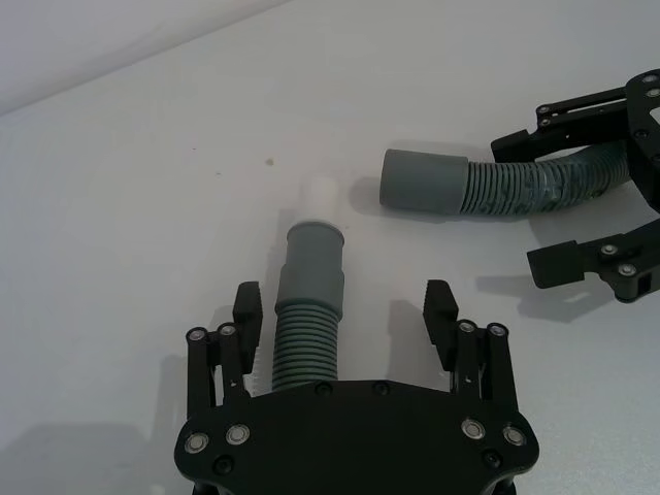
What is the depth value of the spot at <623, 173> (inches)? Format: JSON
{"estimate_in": 7.0}
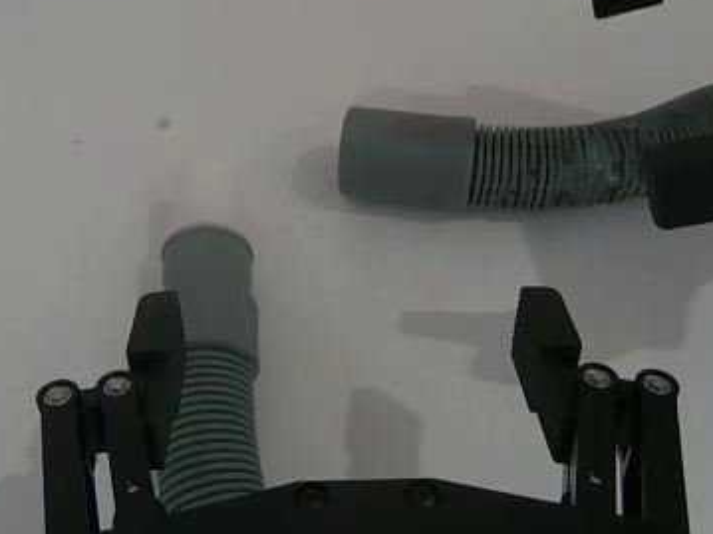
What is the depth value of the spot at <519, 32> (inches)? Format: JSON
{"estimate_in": 12.3}
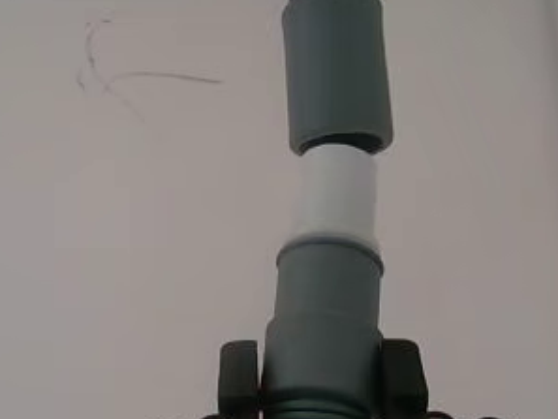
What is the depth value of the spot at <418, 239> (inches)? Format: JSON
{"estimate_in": 20.7}
